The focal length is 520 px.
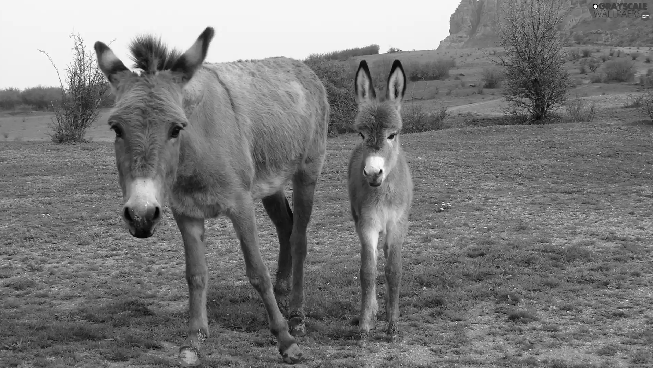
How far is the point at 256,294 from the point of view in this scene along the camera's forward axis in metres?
6.26

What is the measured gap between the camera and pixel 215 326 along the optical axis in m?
5.36

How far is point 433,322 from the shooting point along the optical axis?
5.41 meters

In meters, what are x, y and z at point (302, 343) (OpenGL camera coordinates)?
(-0.23, -1.52, -4.98)

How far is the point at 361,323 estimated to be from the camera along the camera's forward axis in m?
5.01

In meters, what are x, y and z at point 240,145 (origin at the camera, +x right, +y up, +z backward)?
(-0.76, 0.34, -4.59)

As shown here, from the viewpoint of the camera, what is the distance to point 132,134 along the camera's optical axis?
3351mm

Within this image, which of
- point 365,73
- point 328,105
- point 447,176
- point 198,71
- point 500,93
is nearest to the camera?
point 198,71

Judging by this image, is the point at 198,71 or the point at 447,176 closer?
the point at 198,71

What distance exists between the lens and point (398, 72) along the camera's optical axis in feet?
17.7

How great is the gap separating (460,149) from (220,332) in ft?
41.8

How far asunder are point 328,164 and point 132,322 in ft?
32.4

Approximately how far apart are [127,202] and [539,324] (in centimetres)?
414

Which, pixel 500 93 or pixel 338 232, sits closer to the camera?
pixel 338 232

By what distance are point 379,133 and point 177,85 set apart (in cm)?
206

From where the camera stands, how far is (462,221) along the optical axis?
9455 mm

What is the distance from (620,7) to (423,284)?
6927 cm

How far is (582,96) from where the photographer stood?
1093 inches

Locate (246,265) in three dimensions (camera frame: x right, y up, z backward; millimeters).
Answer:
(-687, -697, -4491)

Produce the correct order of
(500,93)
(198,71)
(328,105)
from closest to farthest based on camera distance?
1. (198,71)
2. (328,105)
3. (500,93)

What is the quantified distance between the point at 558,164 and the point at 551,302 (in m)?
9.04

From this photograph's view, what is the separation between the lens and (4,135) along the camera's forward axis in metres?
25.2

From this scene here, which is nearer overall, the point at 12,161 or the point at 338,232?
the point at 338,232
